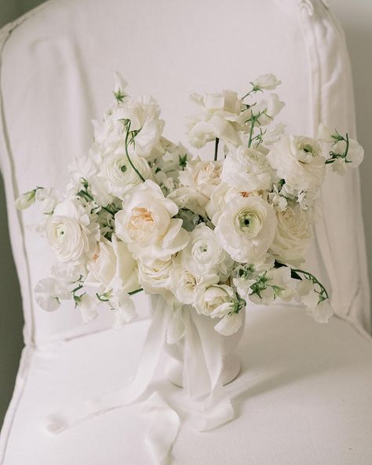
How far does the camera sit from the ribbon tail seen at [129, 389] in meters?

1.077 m or so.

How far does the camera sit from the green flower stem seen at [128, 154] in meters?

0.948 m or so.

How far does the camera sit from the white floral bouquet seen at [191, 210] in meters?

0.969 m or so.

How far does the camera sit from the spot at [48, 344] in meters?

1.300 m or so.

